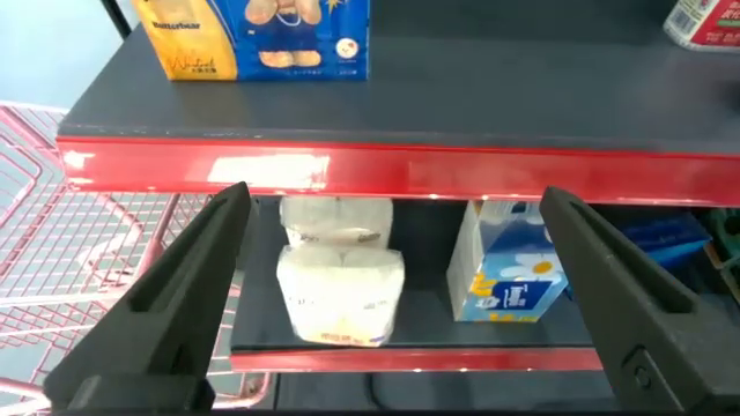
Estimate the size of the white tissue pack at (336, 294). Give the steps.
Real size ≈ 16.4 cm
Opposite edges: (282, 292), (397, 298)
Size in the image = √((397 − 282)² + (298 − 292)²) = 115 px
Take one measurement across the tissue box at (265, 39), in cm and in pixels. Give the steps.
Real size ≈ 15.2 cm
Opposite edges: (150, 39), (368, 39)
Size in the image = 368 − 150 = 218 px
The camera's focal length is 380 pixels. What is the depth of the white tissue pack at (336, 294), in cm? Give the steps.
Depth = focal length × real size / size in the image = 380 × 16.4 / 115 = 54.2 cm
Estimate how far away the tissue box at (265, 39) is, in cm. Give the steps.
Depth = focal length × real size / size in the image = 380 × 15.2 / 218 = 26.5 cm
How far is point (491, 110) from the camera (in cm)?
28.8
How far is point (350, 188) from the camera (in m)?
0.27
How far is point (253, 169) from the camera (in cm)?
26.5
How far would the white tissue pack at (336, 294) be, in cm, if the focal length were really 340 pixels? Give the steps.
Depth = focal length × real size / size in the image = 340 × 16.4 / 115 = 48.5 cm
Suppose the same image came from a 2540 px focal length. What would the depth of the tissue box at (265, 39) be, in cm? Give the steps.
Depth = focal length × real size / size in the image = 2540 × 15.2 / 218 = 177.1 cm
